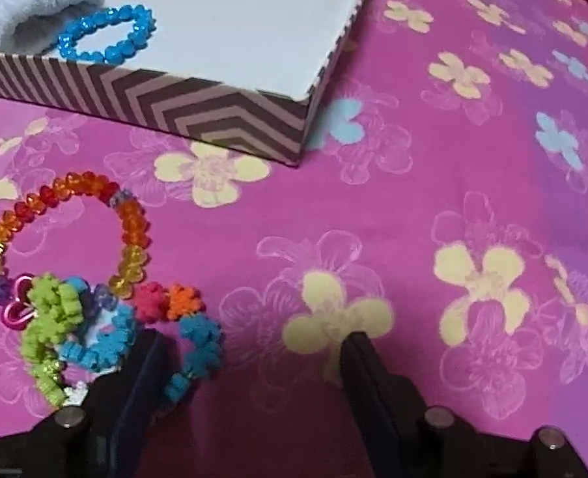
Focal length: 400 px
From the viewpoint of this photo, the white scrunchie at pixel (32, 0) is 159 millimeters away.
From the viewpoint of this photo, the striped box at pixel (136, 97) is 148 millimeters away.
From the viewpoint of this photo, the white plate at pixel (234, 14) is 217 millimeters away.
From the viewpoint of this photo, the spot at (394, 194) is 162 millimeters away.
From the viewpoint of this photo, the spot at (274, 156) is 159 millimeters away.
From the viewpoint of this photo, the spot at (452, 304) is 140 millimeters away.
